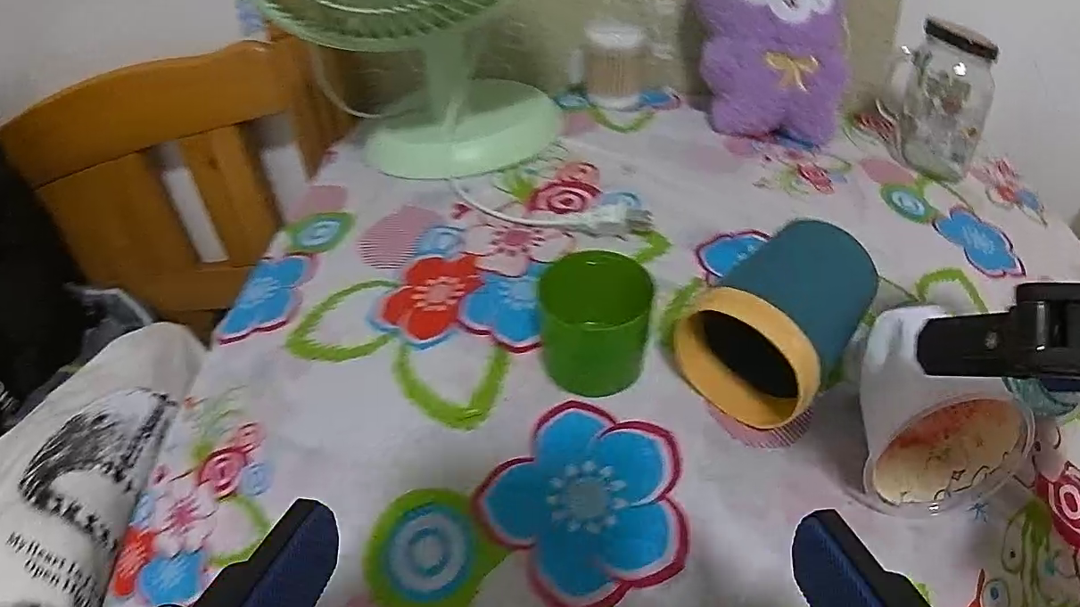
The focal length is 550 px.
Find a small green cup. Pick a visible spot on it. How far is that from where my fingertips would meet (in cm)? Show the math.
Where the fingertips would meet: at (560, 490), depth ≈ 13.1 cm
Small green cup: at (593, 295), depth ≈ 25.6 cm
Forward = object depth - fingertip depth = 25.6 - 13.1 = 12.5 cm
Right of the fingertips ≈ 1.5 cm
Down from the fingertips ≈ -5.9 cm
Straight-line distance = √(forward² + right² + down²) = √(12.5² + 1.5² + (-5.9)²) = 13.9 cm
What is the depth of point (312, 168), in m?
0.52
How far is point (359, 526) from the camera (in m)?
0.21
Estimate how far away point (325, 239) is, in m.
0.35
